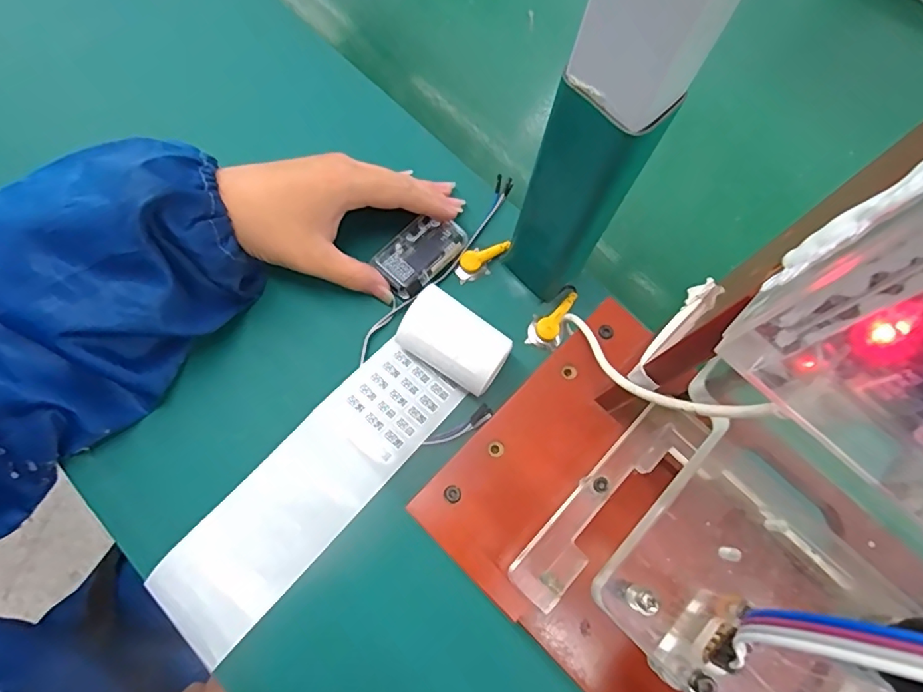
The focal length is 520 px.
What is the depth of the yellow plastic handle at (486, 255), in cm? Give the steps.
Opposite edges: (465, 272), (509, 240)
Real span ≈ 4.0 cm
Span in the image = √((509 − 465)² + (272 − 240)²) = 54 px
Distance = focal length × real span / span in the image = 520 × 4.0 / 54 = 38.5 cm
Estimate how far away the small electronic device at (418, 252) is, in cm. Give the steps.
Opposite edges: (391, 290), (461, 227)
Real span ≈ 6.7 cm
Span in the image = √((461 − 391)² + (290 − 227)²) = 94 px
Distance = focal length × real span / span in the image = 520 × 6.7 / 94 = 37.1 cm
